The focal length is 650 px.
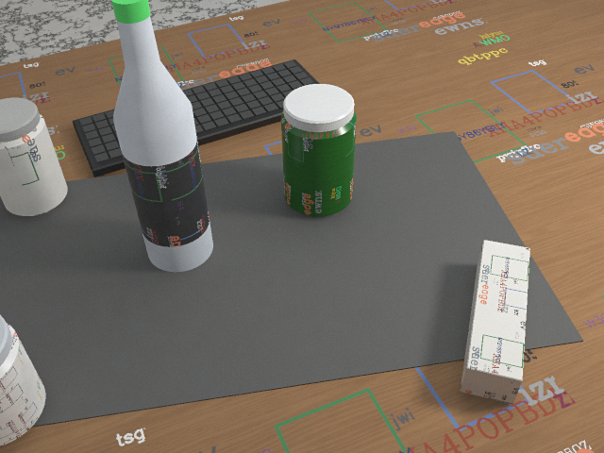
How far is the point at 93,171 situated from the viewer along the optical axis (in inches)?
32.67

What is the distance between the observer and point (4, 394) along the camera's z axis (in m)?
0.526

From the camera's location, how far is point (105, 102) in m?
0.973

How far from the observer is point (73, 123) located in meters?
0.909

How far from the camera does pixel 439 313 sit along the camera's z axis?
2.195 feet

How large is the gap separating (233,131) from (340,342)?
375 millimetres

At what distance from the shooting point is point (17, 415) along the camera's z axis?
0.550 metres

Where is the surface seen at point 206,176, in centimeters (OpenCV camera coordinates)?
(-12.5, -6.6, 83.7)

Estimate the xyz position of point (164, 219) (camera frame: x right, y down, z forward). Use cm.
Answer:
(-14.1, -0.7, 65.9)

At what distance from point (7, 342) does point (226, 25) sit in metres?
0.778

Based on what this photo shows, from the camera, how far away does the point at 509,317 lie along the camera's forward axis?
2.019ft

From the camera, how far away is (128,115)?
584 mm

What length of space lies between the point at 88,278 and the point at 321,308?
262 millimetres

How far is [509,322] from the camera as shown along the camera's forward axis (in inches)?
24.07

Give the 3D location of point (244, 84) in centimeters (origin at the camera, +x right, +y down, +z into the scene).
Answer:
(-8.6, -21.4, 97.0)

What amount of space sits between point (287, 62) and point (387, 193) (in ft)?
1.060
